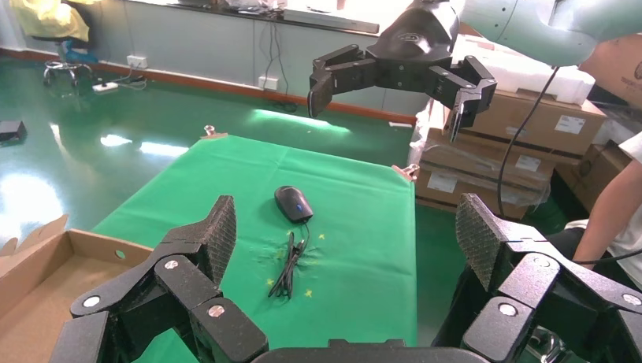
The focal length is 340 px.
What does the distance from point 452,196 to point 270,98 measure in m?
1.769

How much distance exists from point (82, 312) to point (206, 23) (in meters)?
3.029

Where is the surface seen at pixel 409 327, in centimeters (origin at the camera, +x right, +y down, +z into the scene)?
(13.2, 21.8, 50.4)

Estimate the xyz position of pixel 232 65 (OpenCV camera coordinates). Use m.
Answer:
(-0.725, -0.953, 2.842)

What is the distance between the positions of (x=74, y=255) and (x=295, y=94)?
2441 millimetres

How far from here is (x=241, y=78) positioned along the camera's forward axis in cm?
287.9

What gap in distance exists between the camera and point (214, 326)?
0.080m

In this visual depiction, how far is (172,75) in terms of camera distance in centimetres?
300.5

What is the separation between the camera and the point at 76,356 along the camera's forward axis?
2.90 inches

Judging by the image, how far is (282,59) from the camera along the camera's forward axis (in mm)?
2726

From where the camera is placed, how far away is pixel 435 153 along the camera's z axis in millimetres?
1666

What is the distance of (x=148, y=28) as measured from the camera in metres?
2.827

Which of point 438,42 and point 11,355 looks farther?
point 11,355

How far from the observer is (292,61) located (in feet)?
8.922

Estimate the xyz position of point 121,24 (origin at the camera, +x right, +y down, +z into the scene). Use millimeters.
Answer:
(-1649, -1298, 2857)

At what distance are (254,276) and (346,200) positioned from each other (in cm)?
28.4

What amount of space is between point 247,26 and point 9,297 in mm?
2559

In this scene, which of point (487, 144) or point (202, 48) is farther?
point (202, 48)

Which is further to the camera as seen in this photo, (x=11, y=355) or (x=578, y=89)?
(x=578, y=89)

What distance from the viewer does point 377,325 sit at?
1.654ft

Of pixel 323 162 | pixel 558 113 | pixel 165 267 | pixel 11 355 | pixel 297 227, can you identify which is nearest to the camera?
pixel 165 267

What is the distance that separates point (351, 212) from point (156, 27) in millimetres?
2833

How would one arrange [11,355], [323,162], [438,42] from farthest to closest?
[323,162] > [11,355] > [438,42]
